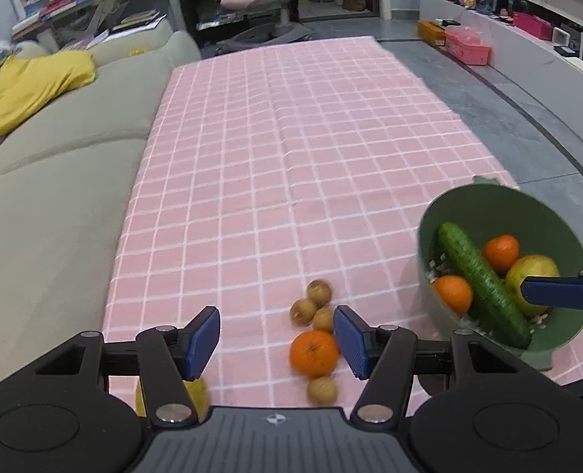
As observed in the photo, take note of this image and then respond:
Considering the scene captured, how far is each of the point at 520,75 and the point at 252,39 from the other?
1.748m

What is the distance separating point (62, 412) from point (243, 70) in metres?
0.886

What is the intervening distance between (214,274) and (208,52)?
7.547 feet

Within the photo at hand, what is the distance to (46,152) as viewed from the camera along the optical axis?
2.212 ft

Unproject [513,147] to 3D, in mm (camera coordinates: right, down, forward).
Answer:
(896, -352, 1125)

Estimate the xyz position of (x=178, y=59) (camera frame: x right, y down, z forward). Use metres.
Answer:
(-0.433, -0.687, 1.142)

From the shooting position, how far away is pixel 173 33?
4.353ft

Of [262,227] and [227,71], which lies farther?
[227,71]

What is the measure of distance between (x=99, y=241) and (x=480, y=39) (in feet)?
7.235

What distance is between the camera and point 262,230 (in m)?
0.426

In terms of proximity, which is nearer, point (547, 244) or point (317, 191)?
point (547, 244)

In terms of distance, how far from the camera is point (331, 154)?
1.693ft

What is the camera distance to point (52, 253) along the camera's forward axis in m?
0.439

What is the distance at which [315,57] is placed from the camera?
0.812 meters

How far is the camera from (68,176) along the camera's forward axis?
587 millimetres

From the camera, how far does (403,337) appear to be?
0.098m

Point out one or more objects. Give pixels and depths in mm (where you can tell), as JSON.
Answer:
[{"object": "yellow cushion", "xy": [39, 81], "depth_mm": 868}, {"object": "beige sofa", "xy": [21, 210], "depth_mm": 523}, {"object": "cucumber", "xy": [480, 283], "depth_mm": 296}, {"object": "yellow fruit", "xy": [533, 272]}, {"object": "cloth", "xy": [297, 132], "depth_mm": 567}, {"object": "green bowl", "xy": [549, 334], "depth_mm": 247}]
